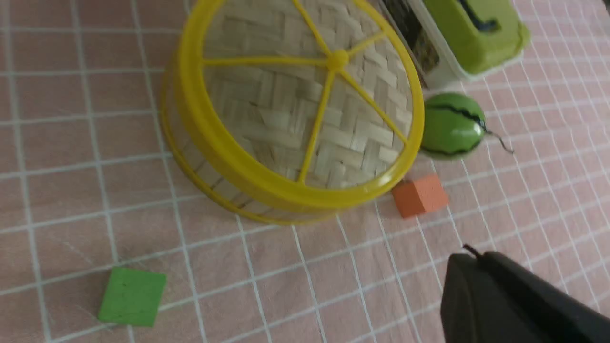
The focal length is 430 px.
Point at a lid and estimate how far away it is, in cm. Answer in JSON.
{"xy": [305, 105], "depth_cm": 31.8}
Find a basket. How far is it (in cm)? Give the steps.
Pixel: (190, 162)
Edge pixels: (159, 112), (424, 112)
Apparent size = 424 - 159 = 265 px
Physical size: about 22.5 cm
Depth = focal length * physical size / apparent size = 430 * 22.5 / 265 = 36.5 cm
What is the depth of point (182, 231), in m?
0.337
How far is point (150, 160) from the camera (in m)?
0.341
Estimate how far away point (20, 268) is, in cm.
28.3
